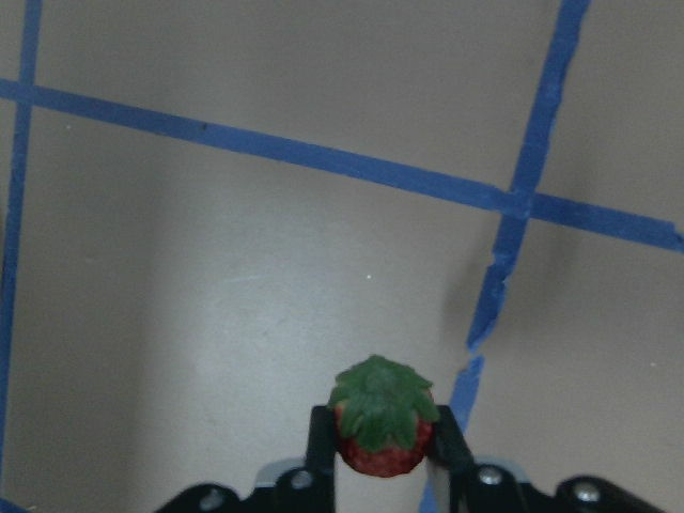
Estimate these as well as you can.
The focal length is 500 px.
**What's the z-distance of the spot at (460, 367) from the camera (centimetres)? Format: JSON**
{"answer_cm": 20.6}

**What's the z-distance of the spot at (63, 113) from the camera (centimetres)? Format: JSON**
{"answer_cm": 24.1}

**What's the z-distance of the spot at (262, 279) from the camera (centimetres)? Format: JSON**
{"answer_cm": 22.4}

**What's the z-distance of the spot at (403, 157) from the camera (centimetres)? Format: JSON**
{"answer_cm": 20.1}

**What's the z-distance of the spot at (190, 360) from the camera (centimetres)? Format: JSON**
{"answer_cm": 24.0}

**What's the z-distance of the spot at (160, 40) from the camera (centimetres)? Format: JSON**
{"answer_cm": 22.2}

